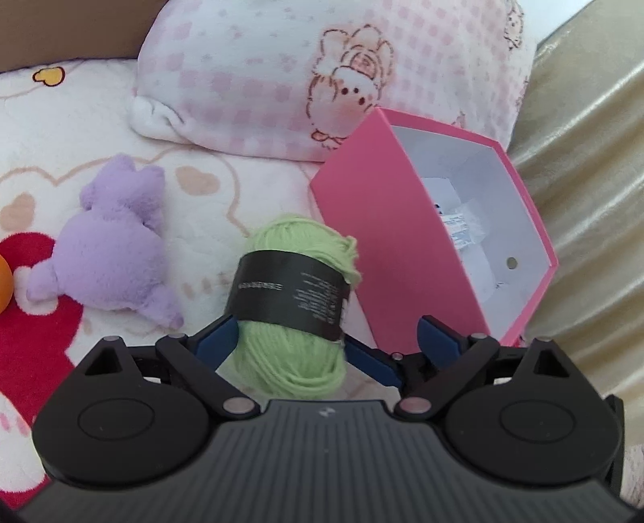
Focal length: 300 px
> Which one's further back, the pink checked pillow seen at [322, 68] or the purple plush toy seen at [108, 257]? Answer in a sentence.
The more distant is the pink checked pillow.
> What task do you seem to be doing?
I seem to be gripping the green yarn, perhaps to put it in the pink box.
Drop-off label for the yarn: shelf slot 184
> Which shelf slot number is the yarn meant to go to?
Slot 184
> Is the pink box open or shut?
Open
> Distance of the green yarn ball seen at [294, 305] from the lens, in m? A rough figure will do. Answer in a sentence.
The depth is 0.15 meters.
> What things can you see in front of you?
Purple plush toy, green yarn, pink box, pillows, patterned bedding, curtain
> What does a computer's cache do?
It keeps frequently used data close at hand so it can be reached faster.
